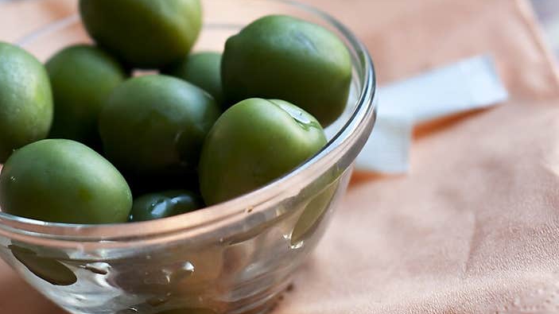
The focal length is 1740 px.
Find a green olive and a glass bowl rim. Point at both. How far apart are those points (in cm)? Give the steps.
Green olive: pixel (64, 185), depth ≈ 36.3 cm
Glass bowl rim: pixel (199, 216), depth ≈ 35.3 cm
Gap in the image plane ≈ 2.9 cm
Depth gap = 36.3 - 35.3 = 1.0 cm
Straight-line distance = sqrt(gap in the image plane^2 + depth gap^2) = sqrt(2.9^2 + 1.0^2) = 3.1 cm
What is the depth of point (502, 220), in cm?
39.2
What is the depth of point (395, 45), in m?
0.488
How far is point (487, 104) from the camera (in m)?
0.445
